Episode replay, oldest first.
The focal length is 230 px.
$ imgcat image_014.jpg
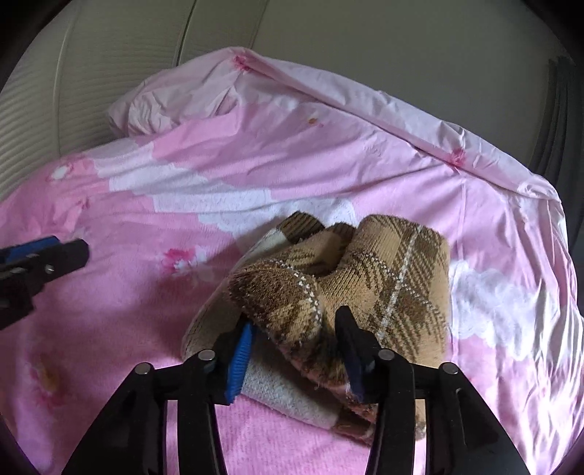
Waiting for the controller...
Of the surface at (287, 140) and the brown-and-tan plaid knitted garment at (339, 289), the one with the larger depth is the surface at (287, 140).
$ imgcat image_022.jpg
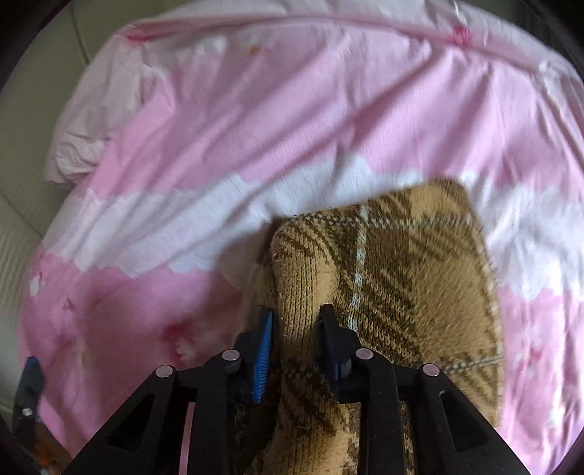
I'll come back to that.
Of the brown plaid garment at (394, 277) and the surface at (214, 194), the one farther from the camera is the surface at (214, 194).
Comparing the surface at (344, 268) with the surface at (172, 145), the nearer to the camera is the surface at (344, 268).
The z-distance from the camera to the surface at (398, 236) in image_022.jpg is 6 in.
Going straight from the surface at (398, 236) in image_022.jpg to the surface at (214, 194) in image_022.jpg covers 7 in.
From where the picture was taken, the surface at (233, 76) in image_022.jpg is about 10 in away.
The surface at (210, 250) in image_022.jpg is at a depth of 8 in.
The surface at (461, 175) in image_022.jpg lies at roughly 7 in from the camera.
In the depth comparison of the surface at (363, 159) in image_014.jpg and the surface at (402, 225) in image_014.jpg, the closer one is the surface at (402, 225) in image_014.jpg.
